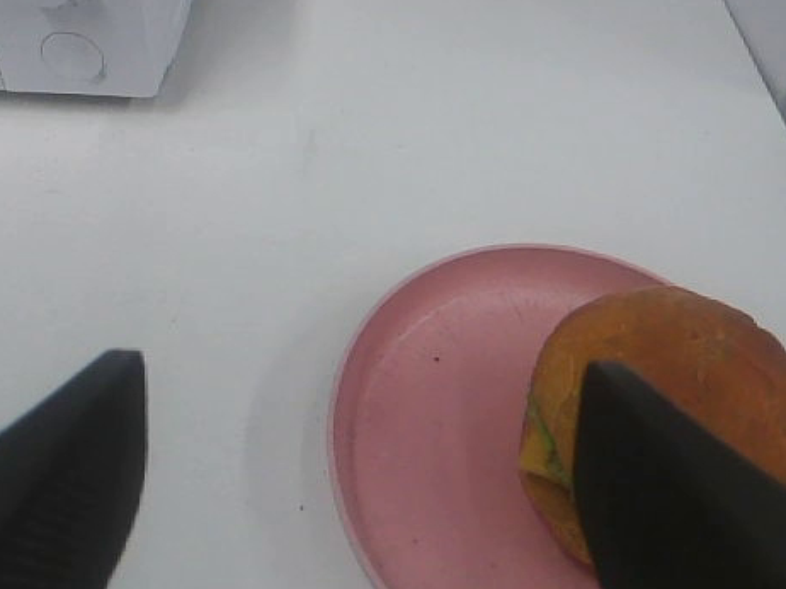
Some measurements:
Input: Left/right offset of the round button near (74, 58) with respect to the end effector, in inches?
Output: Left: 6.6 inches
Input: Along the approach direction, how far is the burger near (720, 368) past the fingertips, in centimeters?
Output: 14.7 centimeters
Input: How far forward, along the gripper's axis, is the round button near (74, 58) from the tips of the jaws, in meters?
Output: 0.402 meters
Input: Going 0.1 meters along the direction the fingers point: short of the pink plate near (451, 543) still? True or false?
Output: True
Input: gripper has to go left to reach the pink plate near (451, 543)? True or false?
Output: False
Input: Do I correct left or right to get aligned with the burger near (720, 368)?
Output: Right
